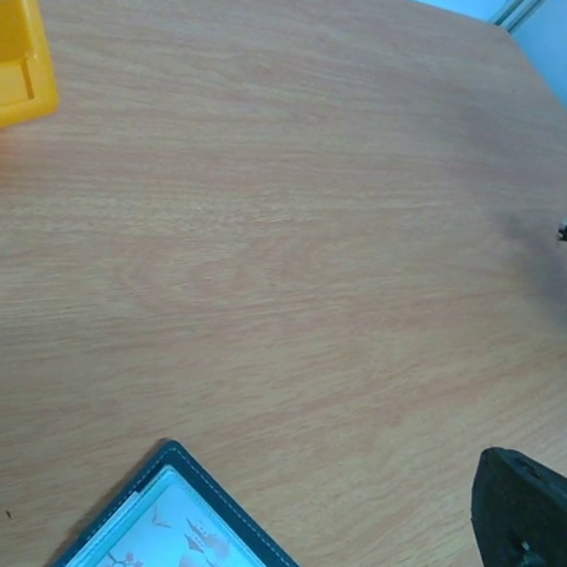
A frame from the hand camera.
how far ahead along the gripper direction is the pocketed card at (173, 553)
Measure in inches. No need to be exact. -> 3 in
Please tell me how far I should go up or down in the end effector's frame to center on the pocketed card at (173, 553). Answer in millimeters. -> 115 mm down
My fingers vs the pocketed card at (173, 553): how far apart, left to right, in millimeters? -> 19 mm to the left
